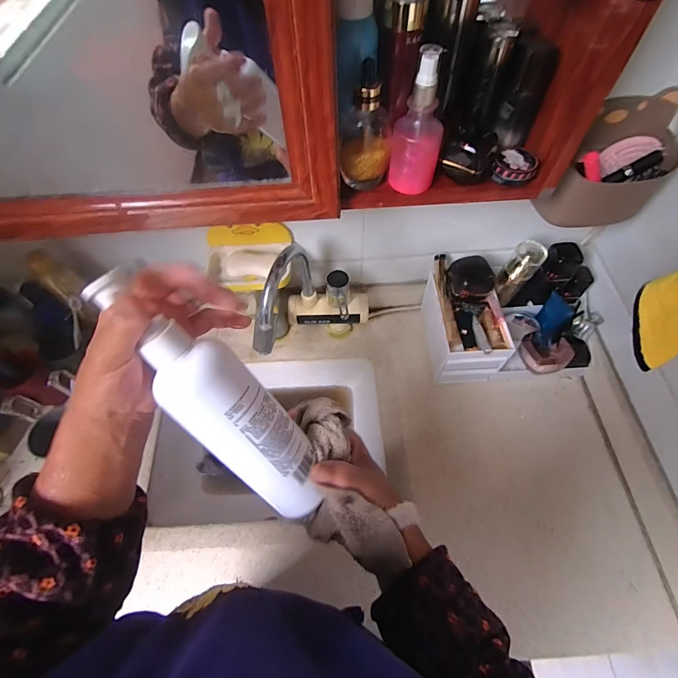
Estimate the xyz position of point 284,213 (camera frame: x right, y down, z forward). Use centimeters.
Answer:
(-6.3, -14.4, 41.9)

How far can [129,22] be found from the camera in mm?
1297

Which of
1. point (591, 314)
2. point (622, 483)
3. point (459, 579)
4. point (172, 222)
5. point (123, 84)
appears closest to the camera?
point (459, 579)

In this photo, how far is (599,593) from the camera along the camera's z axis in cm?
51.3

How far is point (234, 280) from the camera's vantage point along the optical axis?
0.583 metres

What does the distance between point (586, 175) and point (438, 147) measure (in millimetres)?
212

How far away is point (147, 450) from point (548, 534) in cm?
65.4

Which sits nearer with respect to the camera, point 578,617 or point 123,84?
point 578,617

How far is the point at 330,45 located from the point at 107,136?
1.330 meters

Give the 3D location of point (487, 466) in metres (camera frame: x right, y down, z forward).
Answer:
(0.249, 0.214, 0.613)

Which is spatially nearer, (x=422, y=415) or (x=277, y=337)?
(x=422, y=415)

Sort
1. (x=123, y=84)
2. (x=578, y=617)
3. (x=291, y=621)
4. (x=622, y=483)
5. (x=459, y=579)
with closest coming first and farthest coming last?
(x=291, y=621) < (x=459, y=579) < (x=578, y=617) < (x=622, y=483) < (x=123, y=84)

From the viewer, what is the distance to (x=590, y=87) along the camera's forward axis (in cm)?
34.7

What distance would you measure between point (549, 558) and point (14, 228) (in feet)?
2.673

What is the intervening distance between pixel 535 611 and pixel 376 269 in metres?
0.582

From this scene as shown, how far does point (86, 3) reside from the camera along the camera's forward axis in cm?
111.5

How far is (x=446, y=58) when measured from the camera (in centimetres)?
36.8

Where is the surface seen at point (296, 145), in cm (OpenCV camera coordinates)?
(-4.1, -18.6, 35.1)

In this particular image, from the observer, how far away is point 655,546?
54.0cm

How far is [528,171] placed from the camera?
1.368 ft

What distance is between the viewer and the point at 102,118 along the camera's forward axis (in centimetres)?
121.9

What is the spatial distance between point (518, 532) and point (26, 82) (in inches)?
56.49

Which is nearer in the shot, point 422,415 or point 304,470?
point 304,470
